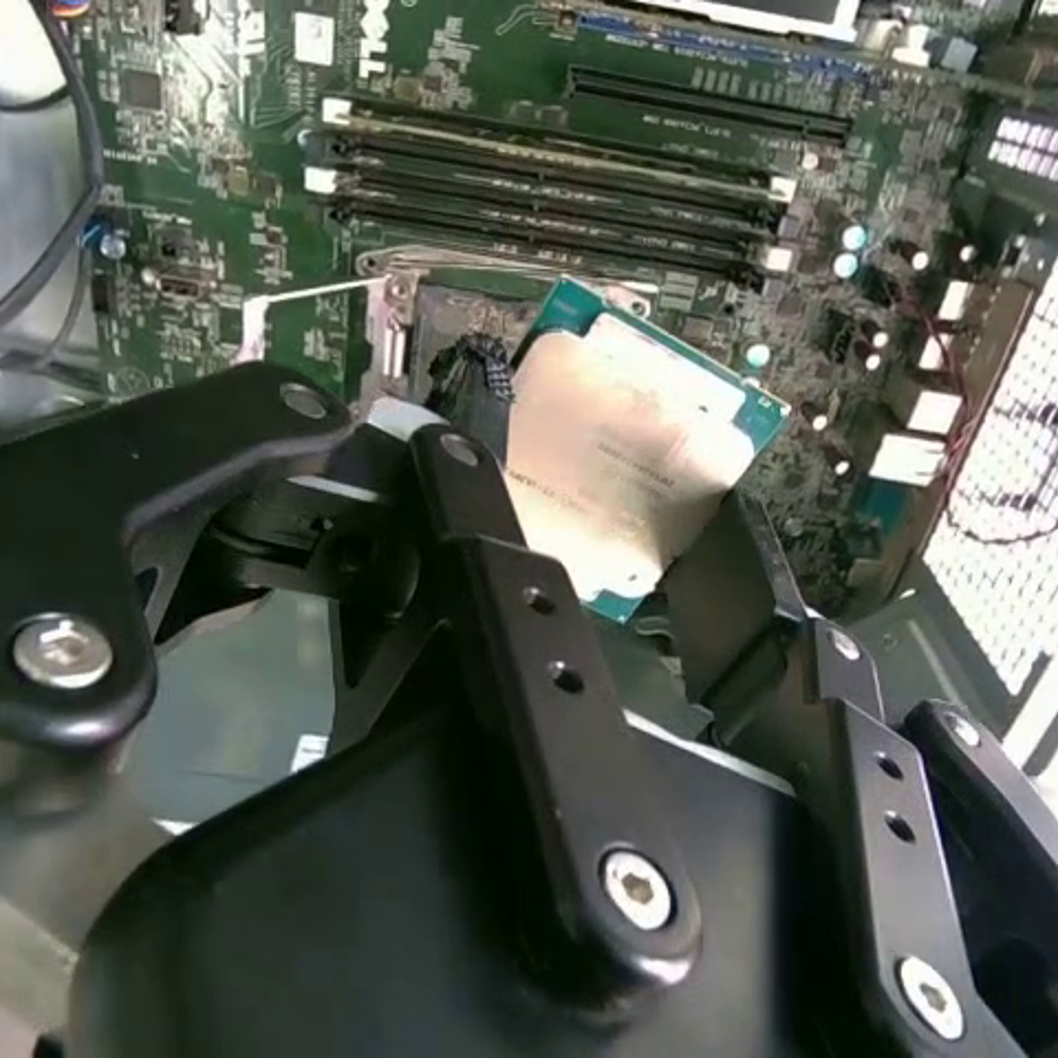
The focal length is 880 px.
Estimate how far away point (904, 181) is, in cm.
28.7
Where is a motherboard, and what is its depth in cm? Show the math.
Location: (355, 186)
Edge pixels: (102, 129), (902, 343)
Span in pixels = sqrt((902 - 102)^2 + (343 - 129)^2) = 828 px
Physical span ≈ 28.1 cm
Depth = focal length * physical span / span in pixels = 880 * 28.1 / 828 = 29.9 cm
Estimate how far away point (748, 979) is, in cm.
7.1
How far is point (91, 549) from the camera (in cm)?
7.2
